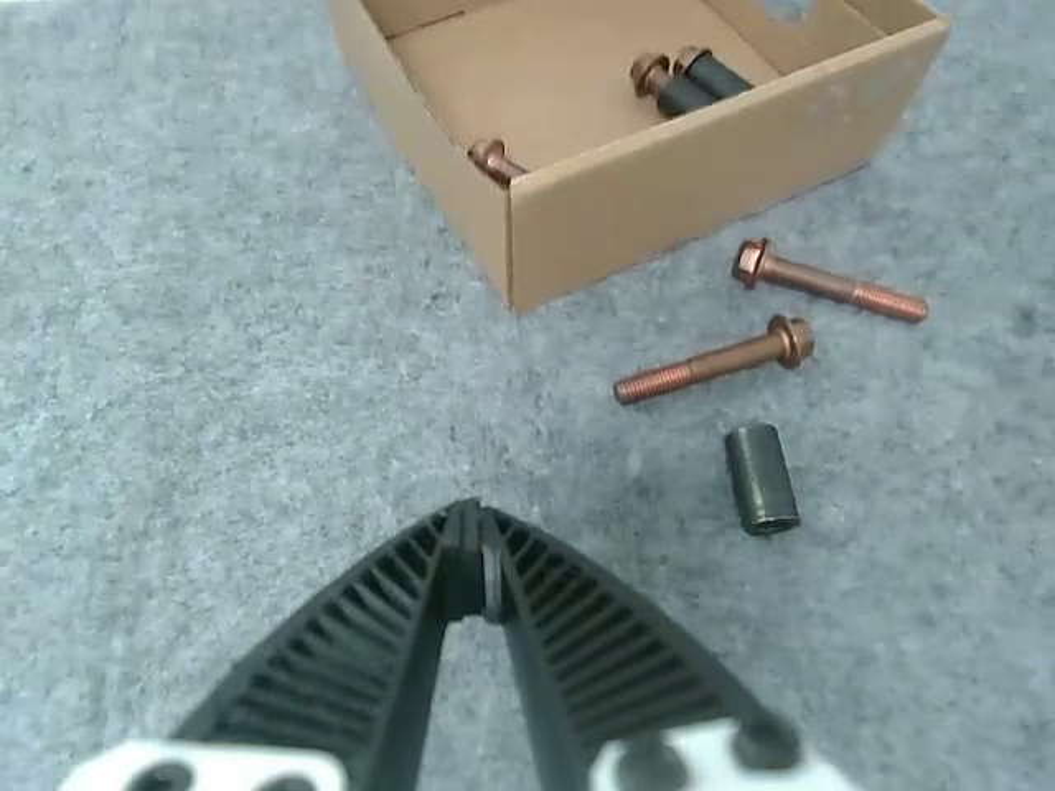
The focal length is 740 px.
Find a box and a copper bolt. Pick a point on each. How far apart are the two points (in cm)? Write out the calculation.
Box: at (623, 185), depth ≈ 25.8 cm
Copper bolt: at (785, 345), depth ≈ 27.3 cm
Difference across the image ≈ 8.2 cm
Depth difference = 27.3 − 25.8 = 1.5 cm
Total distance = √(difference across the image² + depth difference²) = √(8.2² + 1.5²) = 8.3 cm
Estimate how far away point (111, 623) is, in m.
0.23
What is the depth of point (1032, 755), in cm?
22.0
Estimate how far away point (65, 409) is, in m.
0.27
